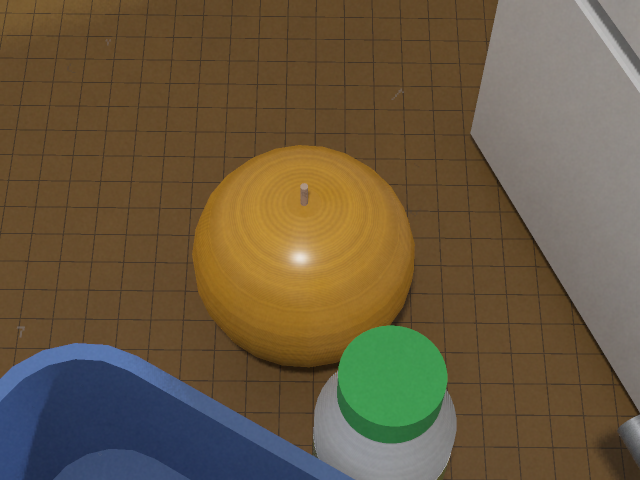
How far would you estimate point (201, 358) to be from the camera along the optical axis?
1.504 feet

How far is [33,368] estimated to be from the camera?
0.37 meters

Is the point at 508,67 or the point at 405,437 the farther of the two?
the point at 508,67

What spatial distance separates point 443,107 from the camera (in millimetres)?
517

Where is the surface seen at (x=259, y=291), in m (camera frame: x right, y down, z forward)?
(-0.020, 0.017, 0.404)

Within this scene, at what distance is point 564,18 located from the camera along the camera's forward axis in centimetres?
38.9

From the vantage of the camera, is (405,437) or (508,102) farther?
(508,102)

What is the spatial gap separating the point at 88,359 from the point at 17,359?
98 mm

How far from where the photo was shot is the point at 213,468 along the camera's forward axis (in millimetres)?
404

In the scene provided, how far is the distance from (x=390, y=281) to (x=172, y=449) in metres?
0.09

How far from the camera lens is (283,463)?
358 mm

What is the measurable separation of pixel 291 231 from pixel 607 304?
0.12 metres

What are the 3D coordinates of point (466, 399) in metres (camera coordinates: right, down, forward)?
(0.054, 0.059, 0.452)

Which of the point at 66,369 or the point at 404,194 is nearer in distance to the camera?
the point at 66,369

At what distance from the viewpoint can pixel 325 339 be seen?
16.24 inches

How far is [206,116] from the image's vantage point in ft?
1.68

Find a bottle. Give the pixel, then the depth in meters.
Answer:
(387, 409), 0.332 meters

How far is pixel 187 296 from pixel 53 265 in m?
0.05
